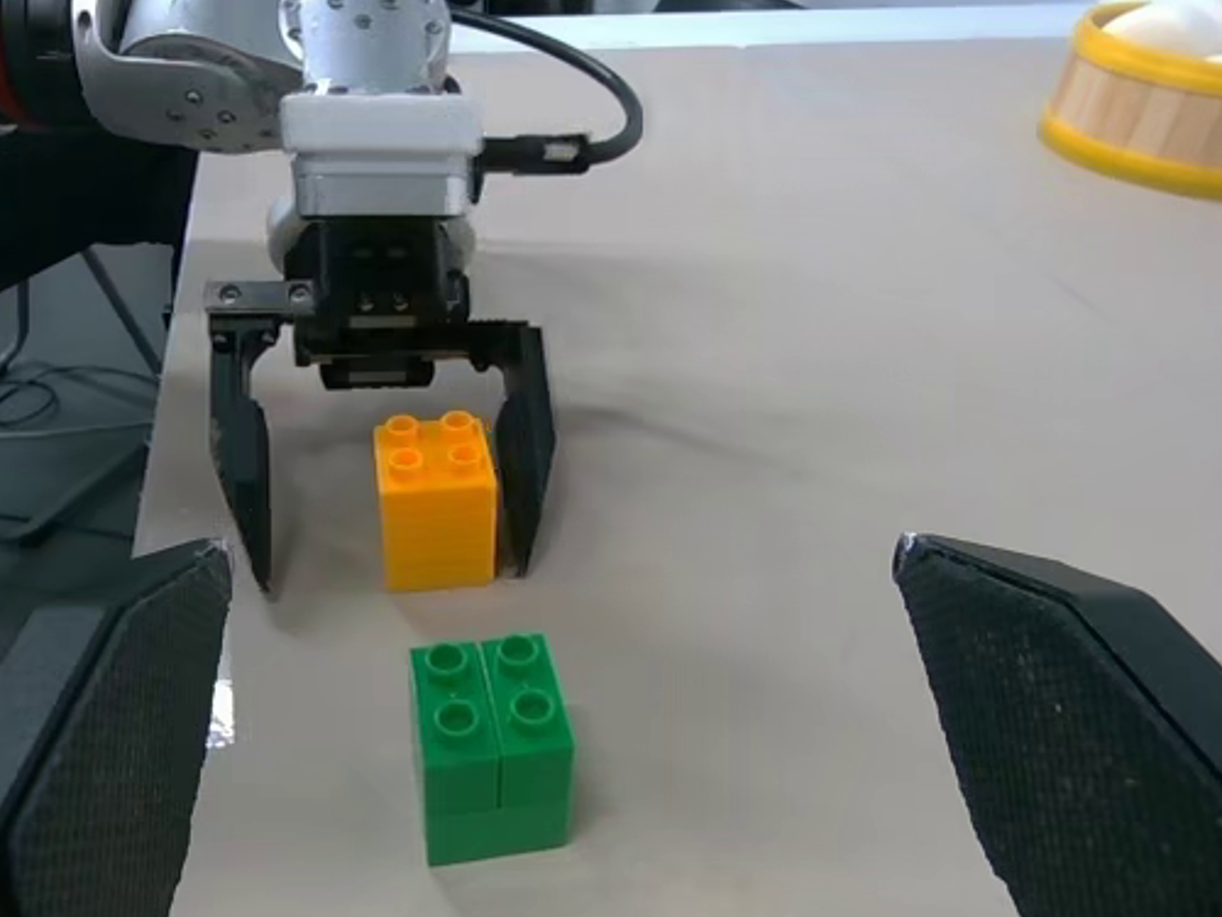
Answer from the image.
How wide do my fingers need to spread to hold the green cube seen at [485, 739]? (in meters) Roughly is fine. It's about 0.03 meters across.
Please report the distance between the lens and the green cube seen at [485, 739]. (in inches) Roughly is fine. That's 7 inches.
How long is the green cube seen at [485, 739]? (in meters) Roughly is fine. It comes to about 0.05 meters.
